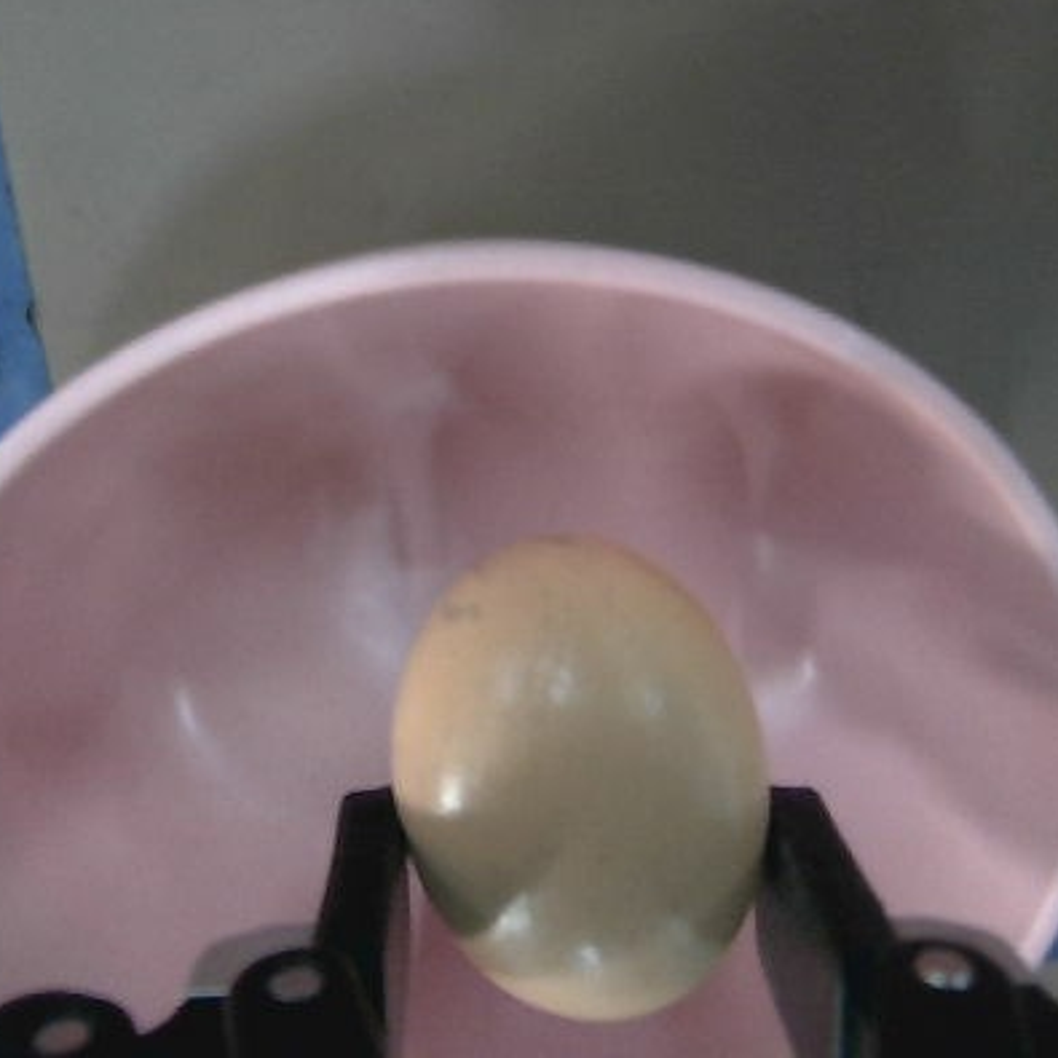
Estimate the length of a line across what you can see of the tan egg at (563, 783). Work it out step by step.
Physical span: about 4.2 cm
Edges: (406, 825), (758, 731)
Span in the image = sqrt((758 - 406)^2 + (825 - 731)^2) = 364 px
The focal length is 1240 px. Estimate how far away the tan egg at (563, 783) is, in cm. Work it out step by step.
Depth = focal length * physical span / span in the image = 1240 * 4.2 / 364 = 14.3 cm
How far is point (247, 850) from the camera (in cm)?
17.3
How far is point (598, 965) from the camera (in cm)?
13.7
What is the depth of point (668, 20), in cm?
15.3
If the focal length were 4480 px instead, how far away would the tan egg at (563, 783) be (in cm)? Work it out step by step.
Depth = focal length * physical span / span in the image = 4480 * 4.2 / 364 = 51.7 cm
